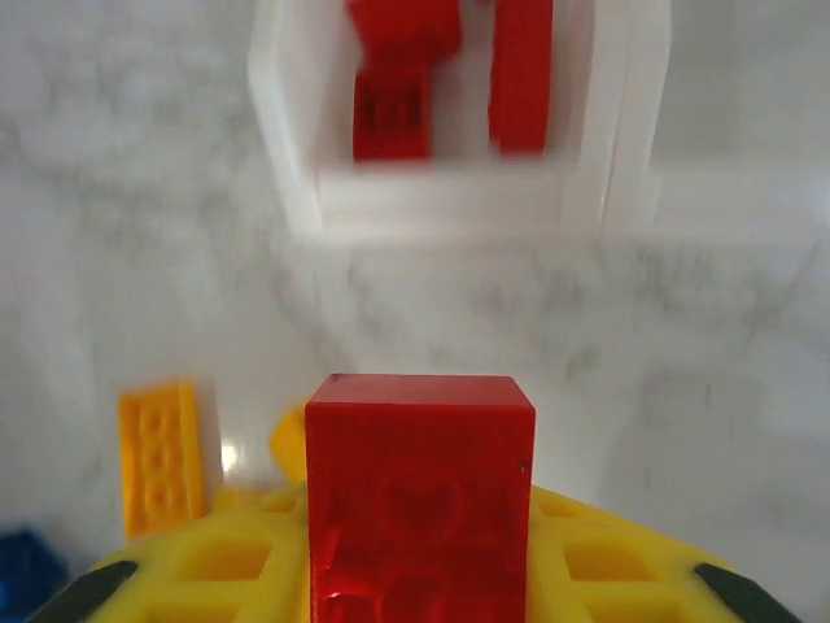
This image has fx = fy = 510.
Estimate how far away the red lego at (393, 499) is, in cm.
7.0
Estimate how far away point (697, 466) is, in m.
0.192
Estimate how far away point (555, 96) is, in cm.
21.6
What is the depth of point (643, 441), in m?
0.197
